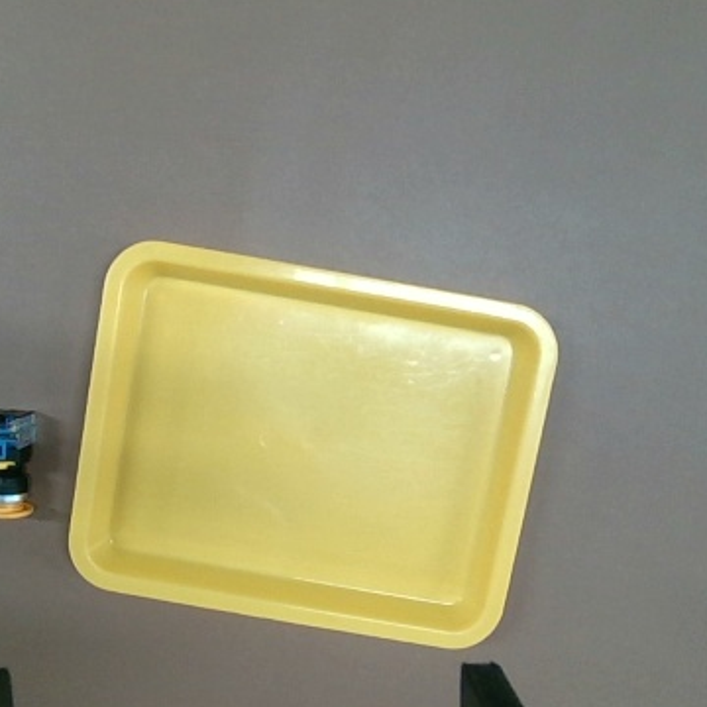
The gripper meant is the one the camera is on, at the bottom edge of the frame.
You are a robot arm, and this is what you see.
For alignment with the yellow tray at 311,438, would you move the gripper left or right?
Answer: Right.
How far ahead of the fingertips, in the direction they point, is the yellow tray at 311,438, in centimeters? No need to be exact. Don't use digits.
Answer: Forty-two centimetres.
